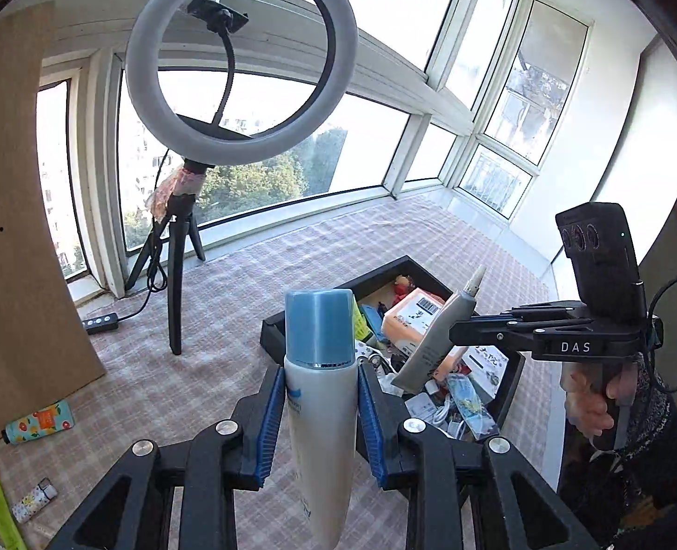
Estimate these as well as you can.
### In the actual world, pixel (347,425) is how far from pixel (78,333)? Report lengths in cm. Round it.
29

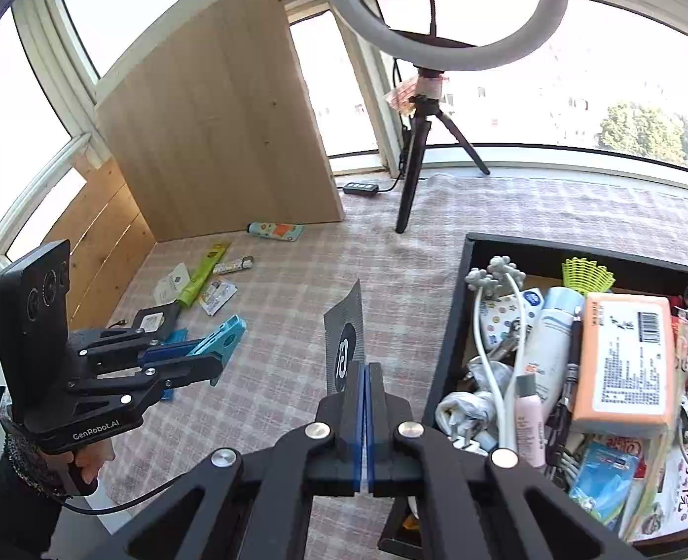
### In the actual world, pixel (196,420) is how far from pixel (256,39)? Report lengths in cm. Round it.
51

